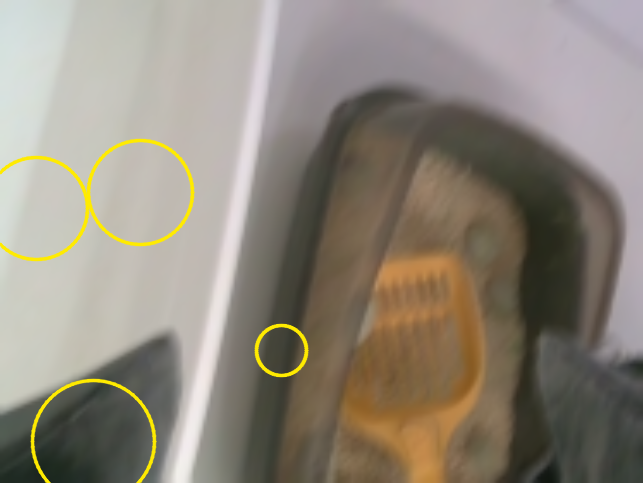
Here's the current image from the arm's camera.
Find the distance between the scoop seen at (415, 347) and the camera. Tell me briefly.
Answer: Looks like 39.2 centimeters.
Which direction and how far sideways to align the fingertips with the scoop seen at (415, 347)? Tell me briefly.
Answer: 3.6 centimeters right or so.
